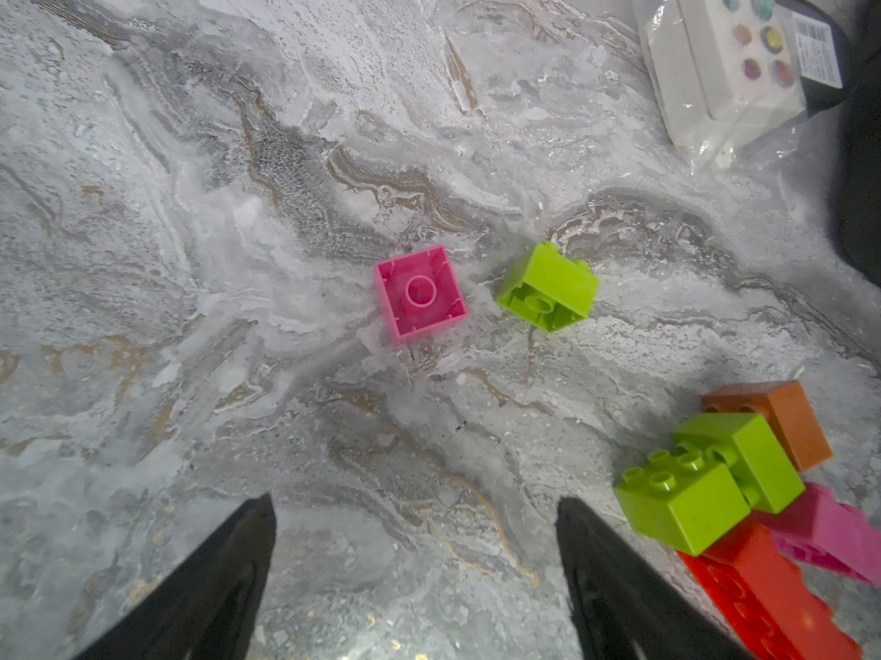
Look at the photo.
### Which vertical line of a 3x3 composition grid lies closer to the magenta brick seen at 825,534: right or left?
Right.

### If someone crossed the lime brick seen at 681,500 over to the gripper's opposite side, would it move left or right as seen by the camera?
Left.

### Which way, left or right, should the view swing so the shot moves off the lime brick seen at 681,500 and onto the magenta brick seen at 825,534?
Right.

